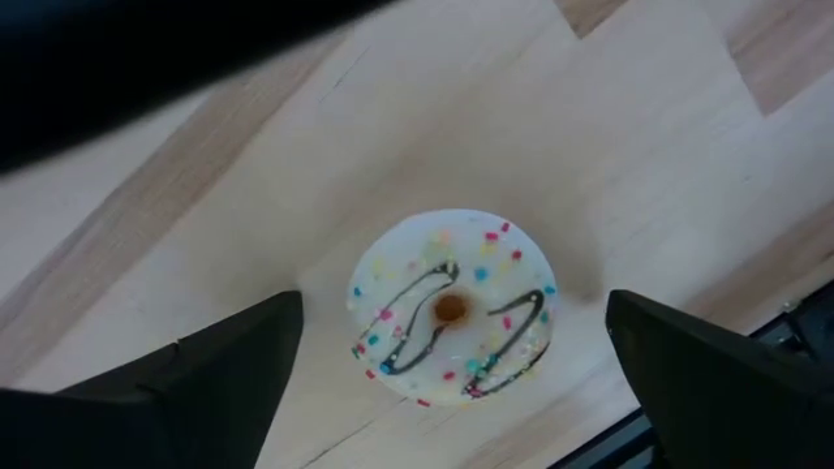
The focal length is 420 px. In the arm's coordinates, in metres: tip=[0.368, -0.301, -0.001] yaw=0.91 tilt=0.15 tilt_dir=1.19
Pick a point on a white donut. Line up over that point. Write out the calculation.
White donut: at (451, 309)
Going straight down, the gripper lands at: (459, 312)
Offset right in the image ≈ -0.004 m
Offset up in the image ≈ 0.007 m
Image right, in the arm's axes = (cos(yaw), sin(yaw)) = (cos(0.91), sin(0.91)) = (0.614, 0.790)
Image up, in the arm's axes = (-sin(yaw), cos(yaw)) = (-0.790, 0.614)
Move = offset right × image right + offset up × image up = -0.004 × (0.614, 0.790) + 0.007 × (-0.790, 0.614) = (-0.008, 0.001) m
New position = tip + move = (0.368, -0.301) + (-0.008, 0.001) = (0.360, -0.300) m
Length of the move = √((-0.008)² + 0.001²) = 0.008 m
Already lined up (within 0.02 m)? 0.008 < 0.02, so yes
